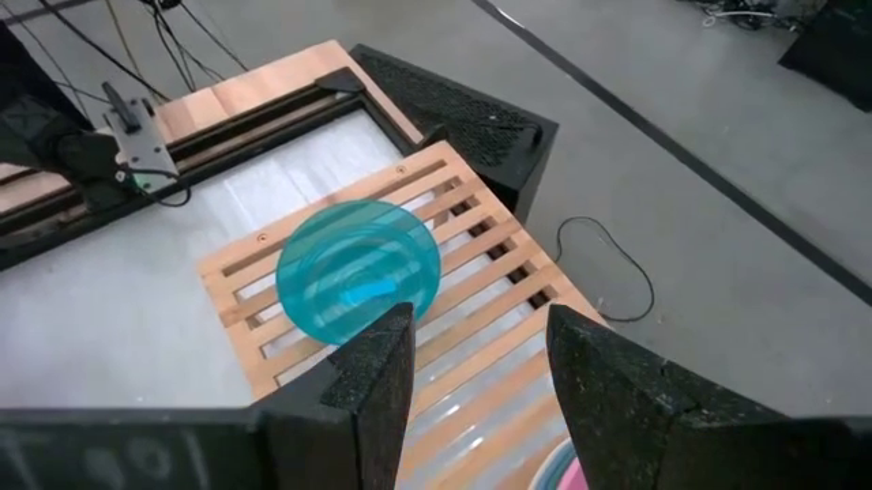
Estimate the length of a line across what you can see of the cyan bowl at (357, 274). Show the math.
Physical size ≈ 11.7 cm
Opposite edges: (278, 293), (435, 243)
Apparent size = √((435 − 278)² + (293 − 243)²) = 165 px
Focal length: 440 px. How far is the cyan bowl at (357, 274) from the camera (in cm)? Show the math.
Distance = focal length × physical size ÷ apparent size = 440 × 11.7 ÷ 165 = 31.2 cm
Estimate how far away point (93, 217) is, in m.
0.571
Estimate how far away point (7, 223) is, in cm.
56.2
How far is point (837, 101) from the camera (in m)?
2.048
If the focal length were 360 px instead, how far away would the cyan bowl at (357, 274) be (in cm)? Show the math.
Distance = focal length × physical size ÷ apparent size = 360 × 11.7 ÷ 165 = 25.5 cm
